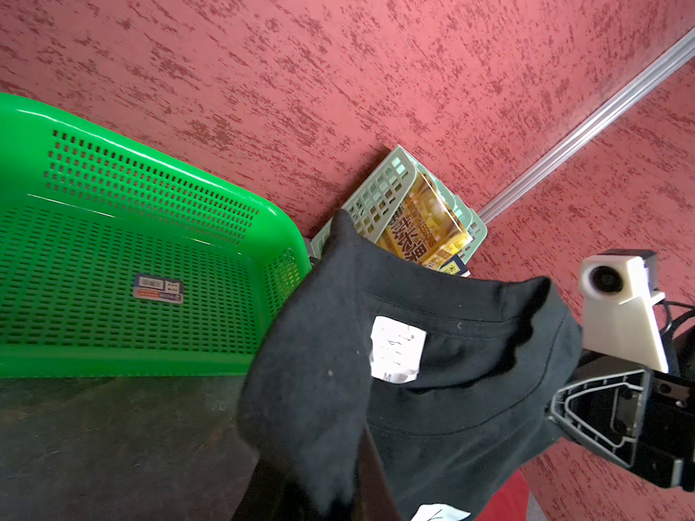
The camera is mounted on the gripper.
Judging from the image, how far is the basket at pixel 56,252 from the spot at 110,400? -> About 0.166 m.
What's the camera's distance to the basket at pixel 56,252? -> About 0.304 m.
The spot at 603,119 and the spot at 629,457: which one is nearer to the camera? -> The spot at 629,457.
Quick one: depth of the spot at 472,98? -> About 0.586 m.
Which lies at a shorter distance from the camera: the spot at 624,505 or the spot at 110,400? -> The spot at 110,400.
